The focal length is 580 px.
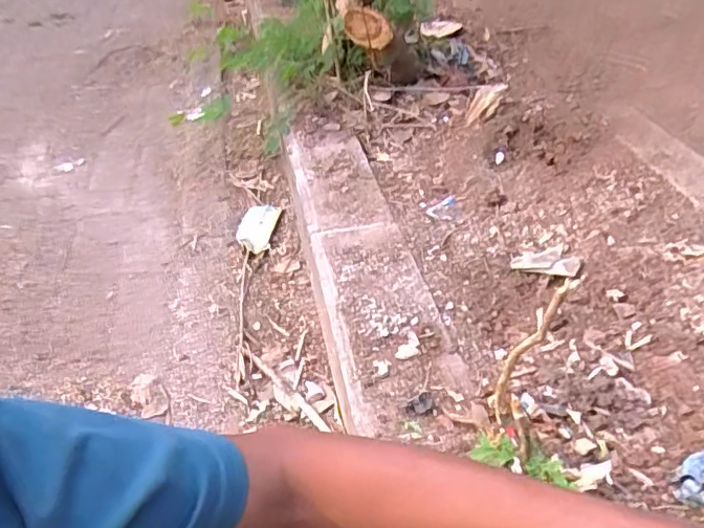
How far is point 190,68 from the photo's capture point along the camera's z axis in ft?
6.564

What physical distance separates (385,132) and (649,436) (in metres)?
0.814

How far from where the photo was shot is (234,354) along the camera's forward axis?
35.91 inches

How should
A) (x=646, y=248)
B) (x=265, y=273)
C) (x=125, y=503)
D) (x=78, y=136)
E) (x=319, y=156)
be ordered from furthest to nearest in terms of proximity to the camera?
1. (x=78, y=136)
2. (x=319, y=156)
3. (x=265, y=273)
4. (x=646, y=248)
5. (x=125, y=503)

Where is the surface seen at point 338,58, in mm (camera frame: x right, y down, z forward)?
(-37, -471, 1369)

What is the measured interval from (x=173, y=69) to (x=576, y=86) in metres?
1.391

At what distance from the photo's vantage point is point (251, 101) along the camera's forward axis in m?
1.787

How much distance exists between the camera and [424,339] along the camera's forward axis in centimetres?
77.3

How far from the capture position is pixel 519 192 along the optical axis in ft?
3.550

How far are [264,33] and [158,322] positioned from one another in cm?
96.0

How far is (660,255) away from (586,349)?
9.67 inches

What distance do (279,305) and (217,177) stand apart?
0.499m

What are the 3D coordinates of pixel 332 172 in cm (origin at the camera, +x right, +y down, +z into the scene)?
(-4.2, -17.6, 113.7)

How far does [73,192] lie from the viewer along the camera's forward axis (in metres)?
1.369

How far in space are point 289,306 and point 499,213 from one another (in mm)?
388

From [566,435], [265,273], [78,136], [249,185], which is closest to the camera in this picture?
[566,435]

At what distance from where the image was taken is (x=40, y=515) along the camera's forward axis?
21.3 centimetres

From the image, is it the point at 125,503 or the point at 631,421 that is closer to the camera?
the point at 125,503

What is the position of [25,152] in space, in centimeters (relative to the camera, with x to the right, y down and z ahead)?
(-91.5, -31.5, 155.1)

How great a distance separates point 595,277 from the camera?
2.904ft

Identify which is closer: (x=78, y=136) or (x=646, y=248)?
(x=646, y=248)

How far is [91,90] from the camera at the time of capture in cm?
195.4

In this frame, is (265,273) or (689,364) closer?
(689,364)
